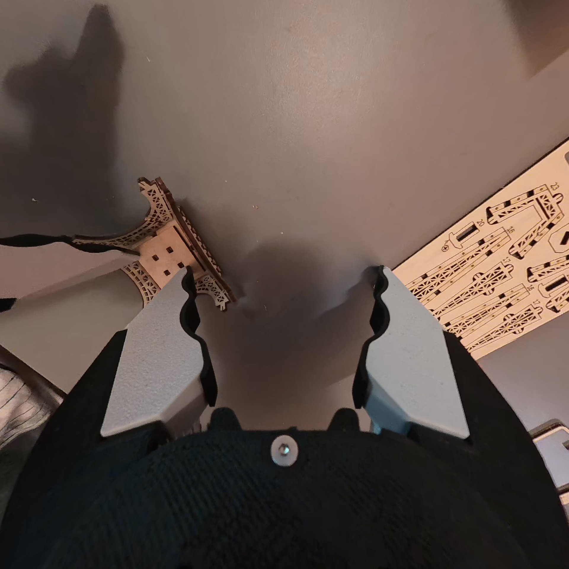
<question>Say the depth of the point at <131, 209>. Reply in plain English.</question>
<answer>The image puts the point at <131, 209> at a depth of 147mm.</answer>
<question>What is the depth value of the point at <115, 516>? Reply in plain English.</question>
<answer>Relative to the camera, the point at <115, 516> sits at a depth of 41mm.</answer>
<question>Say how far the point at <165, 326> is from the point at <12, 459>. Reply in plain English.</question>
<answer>As the crow flies, the point at <165, 326> to the point at <12, 459> is 336mm.</answer>
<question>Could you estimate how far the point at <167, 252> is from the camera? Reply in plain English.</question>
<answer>From the lens, the point at <167, 252> is about 144mm away.</answer>
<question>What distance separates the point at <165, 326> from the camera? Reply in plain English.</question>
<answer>Measured from the camera, the point at <165, 326> is 86mm away.</answer>
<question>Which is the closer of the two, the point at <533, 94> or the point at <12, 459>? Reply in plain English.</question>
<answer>Checking the point at <533, 94> against the point at <12, 459>, the one with less depth is the point at <533, 94>.</answer>
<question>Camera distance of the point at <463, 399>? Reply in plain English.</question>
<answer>From the lens, the point at <463, 399> is about 63mm away.</answer>
